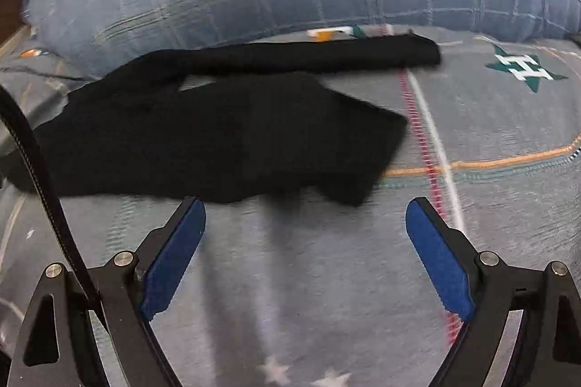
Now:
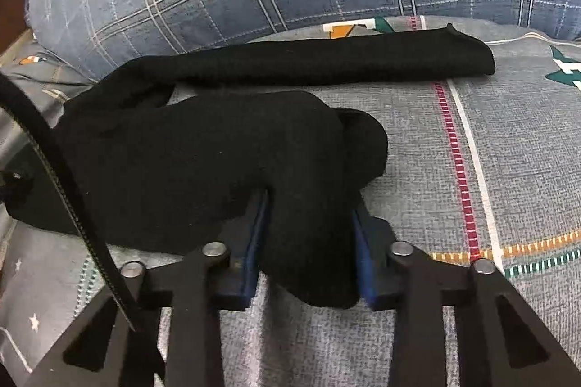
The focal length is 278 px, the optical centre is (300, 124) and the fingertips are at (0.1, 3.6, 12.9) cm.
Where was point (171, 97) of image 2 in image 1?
[185, 84]
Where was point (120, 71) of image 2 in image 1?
[139, 62]
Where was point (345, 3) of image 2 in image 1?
[327, 13]
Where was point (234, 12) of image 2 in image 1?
[235, 18]
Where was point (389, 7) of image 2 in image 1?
[363, 17]
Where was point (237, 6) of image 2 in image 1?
[238, 13]
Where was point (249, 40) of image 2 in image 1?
[248, 41]
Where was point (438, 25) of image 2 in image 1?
[402, 32]
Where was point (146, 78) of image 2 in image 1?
[177, 65]
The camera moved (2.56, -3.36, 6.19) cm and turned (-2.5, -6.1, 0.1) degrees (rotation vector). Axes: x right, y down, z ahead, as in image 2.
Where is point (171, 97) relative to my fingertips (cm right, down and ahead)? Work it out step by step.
Same point in image 1: (185, 84)
Lens distortion: small
Without the rotation = (185, 84) rotated by (2.5, 6.1, -0.1) degrees = (218, 73)
Disparity in x = 218 - 171 = 47 px
Pixels from centre = 218 - 300 = -82 px
Depth = (focal length * move right - pixels from centre * move ahead) / disparity = (278 * 2.56 - (-82) * 6.19) / 47 = (711.68 - (-507.58)) / 47 = 1219.26 / 47 = 25.9 cm
Right of the camera ≈ -13.0 cm
Down from the camera ≈ -2.7 cm
From the fingertips = (right, down, depth) - fingertips = (-13.0, -2.7, 25.9) - (0.1, 3.6, 12.9) = (-13.1, -6.3, 13.0) cm
Between the fingers? no
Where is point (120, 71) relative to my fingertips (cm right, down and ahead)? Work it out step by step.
Same point in image 1: (139, 62)
Lens distortion: too large to triangulate
Depth ≈ 25.3 cm
Right of the camera ≈ -19.6 cm
Down from the camera ≈ -5.8 cm
From the fingertips = (right, down, depth) - fingertips = (-19.6, -5.8, 25.3) - (0.1, 3.6, 12.9) = (-19.7, -9.4, 12.4) cm
Between the fingers? no
